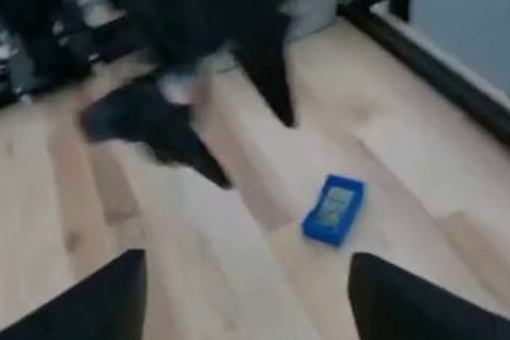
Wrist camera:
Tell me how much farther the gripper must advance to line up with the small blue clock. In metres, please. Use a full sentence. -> Only counting the approach direction, the small blue clock is forward of the fingertip plane by 0.276 metres.
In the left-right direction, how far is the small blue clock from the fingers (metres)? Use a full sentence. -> The horizontal offset in the image from the tool tip to the small blue clock is 0.093 metres to the right.
